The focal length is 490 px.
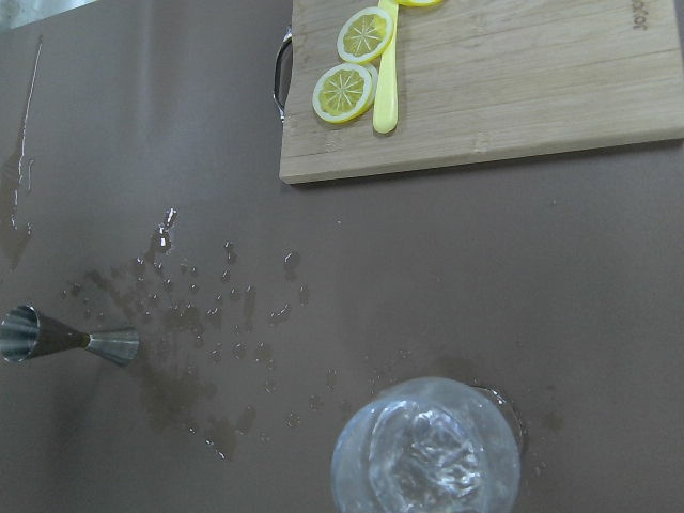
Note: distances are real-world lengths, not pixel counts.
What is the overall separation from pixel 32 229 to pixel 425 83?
50.6cm

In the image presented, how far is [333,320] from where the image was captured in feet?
1.41

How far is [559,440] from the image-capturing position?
0.34 m

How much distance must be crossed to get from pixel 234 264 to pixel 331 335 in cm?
12.7

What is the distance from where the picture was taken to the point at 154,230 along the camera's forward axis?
534 mm

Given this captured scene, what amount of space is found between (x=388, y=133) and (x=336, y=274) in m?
0.13

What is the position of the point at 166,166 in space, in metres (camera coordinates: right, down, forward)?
(-0.197, -0.099, 0.550)

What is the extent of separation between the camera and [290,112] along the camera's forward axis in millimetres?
480

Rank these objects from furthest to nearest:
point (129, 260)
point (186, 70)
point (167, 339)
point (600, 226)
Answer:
1. point (186, 70)
2. point (129, 260)
3. point (167, 339)
4. point (600, 226)

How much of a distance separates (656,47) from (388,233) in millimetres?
245

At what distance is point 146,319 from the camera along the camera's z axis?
20.05 inches

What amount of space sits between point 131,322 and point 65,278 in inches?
4.73

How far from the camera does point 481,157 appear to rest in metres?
0.40

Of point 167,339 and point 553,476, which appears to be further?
point 167,339

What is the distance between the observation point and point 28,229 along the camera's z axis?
61.4cm

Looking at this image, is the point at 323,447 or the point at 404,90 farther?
the point at 404,90

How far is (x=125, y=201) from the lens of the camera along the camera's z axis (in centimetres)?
56.1

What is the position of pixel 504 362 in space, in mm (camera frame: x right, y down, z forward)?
(121, 81, 369)

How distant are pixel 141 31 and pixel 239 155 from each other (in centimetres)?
25.6

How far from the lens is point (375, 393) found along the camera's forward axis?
0.40 m

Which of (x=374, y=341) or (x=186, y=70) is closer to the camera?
(x=374, y=341)

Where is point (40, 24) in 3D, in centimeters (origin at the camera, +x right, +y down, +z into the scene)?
(-44.3, -33.7, 71.7)

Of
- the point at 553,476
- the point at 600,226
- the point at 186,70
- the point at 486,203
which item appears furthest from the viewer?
the point at 186,70
